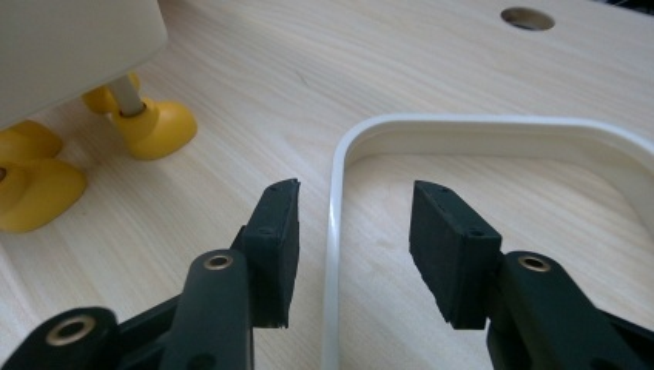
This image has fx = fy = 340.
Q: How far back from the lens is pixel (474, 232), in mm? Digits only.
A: 73
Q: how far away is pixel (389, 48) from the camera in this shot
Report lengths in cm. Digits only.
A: 29.3
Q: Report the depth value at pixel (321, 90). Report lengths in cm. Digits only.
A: 25.6
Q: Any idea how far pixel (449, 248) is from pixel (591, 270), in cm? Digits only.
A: 13.9
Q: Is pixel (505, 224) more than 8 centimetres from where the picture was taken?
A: Yep.
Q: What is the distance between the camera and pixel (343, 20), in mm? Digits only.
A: 325
